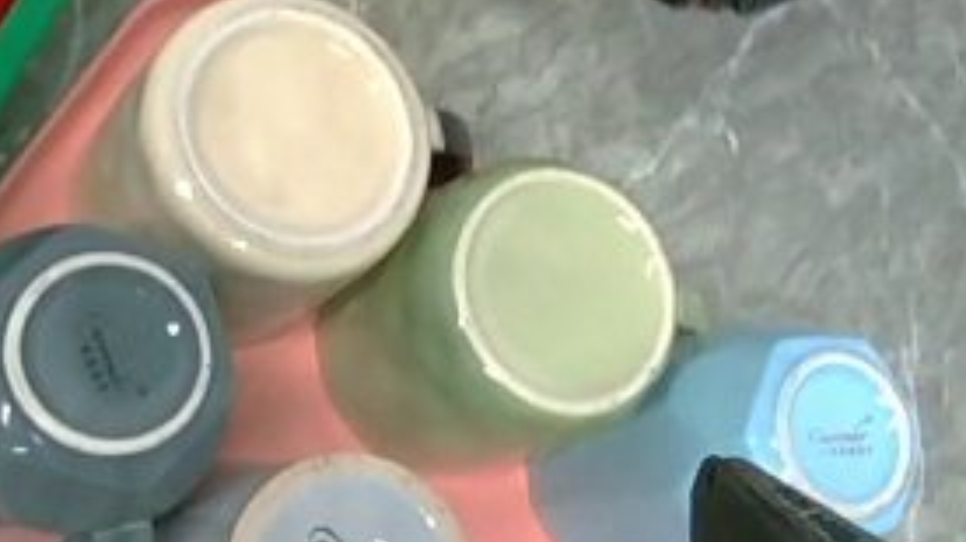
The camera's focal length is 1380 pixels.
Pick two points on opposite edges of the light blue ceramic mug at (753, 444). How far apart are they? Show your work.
Physical span ~ 12.7 cm
Edge pixels: (533, 503), (908, 403)
Span in pixels = sqrt((908 - 533)**2 + (503 - 403)**2) = 388 px
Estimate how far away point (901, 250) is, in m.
0.56
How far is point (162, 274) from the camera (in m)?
0.32
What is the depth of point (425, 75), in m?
0.49
